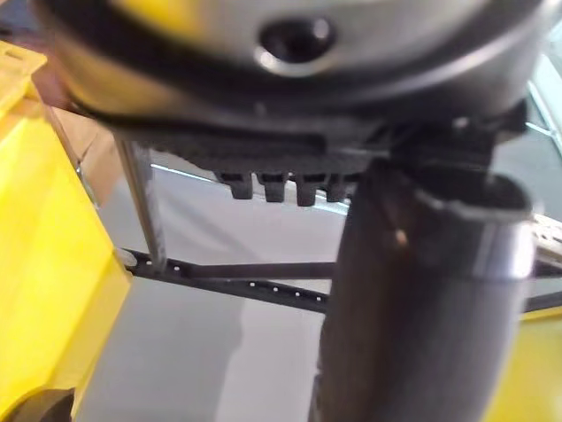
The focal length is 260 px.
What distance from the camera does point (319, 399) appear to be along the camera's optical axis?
73 millimetres

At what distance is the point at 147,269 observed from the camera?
589mm

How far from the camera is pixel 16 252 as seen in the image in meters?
0.218

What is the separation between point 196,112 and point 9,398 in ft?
1.242

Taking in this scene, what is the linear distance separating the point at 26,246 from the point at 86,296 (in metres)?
0.184

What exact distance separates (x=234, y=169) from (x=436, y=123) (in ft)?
0.168

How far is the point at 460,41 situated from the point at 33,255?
1.051 feet

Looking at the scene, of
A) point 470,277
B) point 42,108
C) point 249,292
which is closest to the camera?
point 470,277

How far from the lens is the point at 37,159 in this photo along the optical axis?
0.215 meters

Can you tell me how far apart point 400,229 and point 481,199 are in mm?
15

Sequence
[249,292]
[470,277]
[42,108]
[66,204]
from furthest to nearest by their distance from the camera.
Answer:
1. [249,292]
2. [66,204]
3. [42,108]
4. [470,277]

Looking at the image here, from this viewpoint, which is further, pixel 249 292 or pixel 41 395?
pixel 249 292

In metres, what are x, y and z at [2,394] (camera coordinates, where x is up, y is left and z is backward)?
(-0.168, 0.258, -0.238)

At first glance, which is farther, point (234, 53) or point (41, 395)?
point (41, 395)

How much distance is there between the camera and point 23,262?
0.230 metres

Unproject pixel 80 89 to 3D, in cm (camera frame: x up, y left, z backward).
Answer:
(2.2, 3.8, -5.3)

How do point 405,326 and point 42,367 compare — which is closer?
point 405,326

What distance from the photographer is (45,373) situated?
31.9cm

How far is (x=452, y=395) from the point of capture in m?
0.050

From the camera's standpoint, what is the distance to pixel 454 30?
0.043 metres

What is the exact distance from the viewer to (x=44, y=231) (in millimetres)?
248

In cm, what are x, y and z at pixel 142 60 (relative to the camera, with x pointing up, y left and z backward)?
(2.5, 2.3, -4.8)
